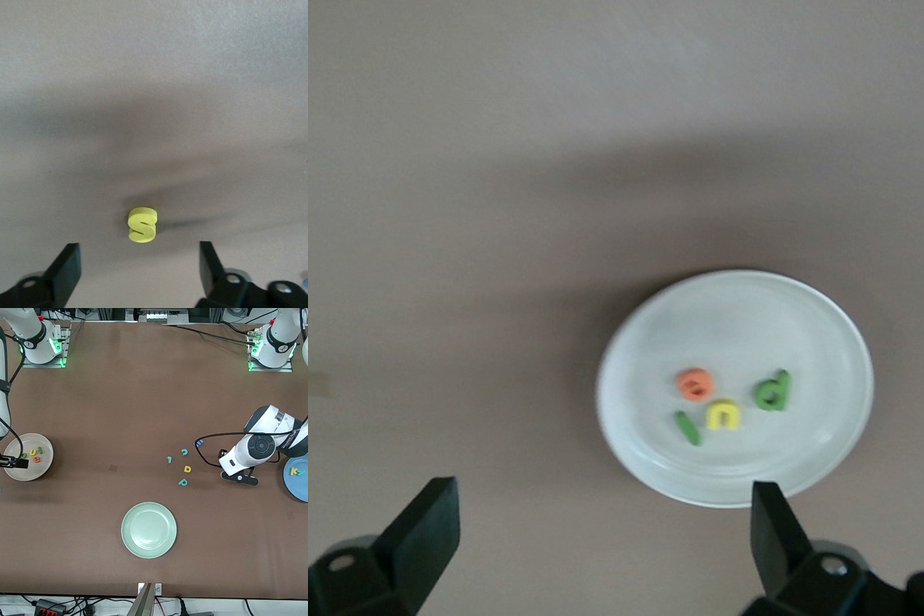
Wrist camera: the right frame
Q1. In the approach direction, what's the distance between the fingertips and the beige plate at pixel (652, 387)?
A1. Around 215mm to go.

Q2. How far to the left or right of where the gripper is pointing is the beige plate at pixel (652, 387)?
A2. 21mm right, approximately.

